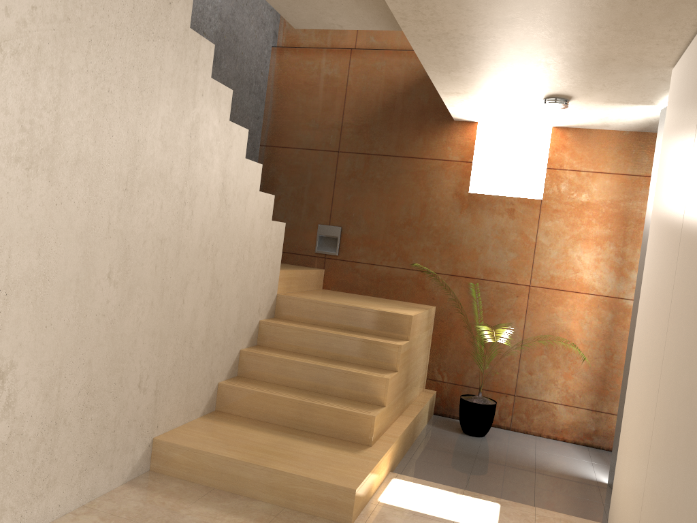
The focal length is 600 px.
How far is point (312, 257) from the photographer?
5.54m

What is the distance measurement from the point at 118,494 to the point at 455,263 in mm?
3213

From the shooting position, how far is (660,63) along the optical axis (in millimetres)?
3195

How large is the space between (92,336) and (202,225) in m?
0.98

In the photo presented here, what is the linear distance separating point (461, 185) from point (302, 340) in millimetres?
1982

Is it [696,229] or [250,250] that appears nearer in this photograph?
[696,229]

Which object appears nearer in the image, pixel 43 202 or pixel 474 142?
pixel 43 202

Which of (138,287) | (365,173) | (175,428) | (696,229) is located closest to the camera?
(696,229)

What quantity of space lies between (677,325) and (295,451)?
2.01m

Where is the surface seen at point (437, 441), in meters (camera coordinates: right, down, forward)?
(0.66, 1.34, 4.48)

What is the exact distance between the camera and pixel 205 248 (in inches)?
138

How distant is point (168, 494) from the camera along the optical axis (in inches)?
118

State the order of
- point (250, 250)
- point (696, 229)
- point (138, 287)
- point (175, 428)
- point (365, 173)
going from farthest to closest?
point (365, 173) → point (250, 250) → point (175, 428) → point (138, 287) → point (696, 229)

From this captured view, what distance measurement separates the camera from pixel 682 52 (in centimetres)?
301

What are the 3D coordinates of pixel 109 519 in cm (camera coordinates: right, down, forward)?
(-106, 115, 268)

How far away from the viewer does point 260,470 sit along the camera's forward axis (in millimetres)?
3057

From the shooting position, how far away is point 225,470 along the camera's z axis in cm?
312

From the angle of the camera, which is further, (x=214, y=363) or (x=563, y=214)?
(x=563, y=214)

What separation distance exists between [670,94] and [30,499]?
359 cm

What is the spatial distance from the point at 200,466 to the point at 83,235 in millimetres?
1369

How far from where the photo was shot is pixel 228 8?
4880 millimetres

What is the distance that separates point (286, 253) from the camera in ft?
18.4

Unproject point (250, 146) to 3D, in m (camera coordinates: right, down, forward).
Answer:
(-0.90, -1.06, 5.54)
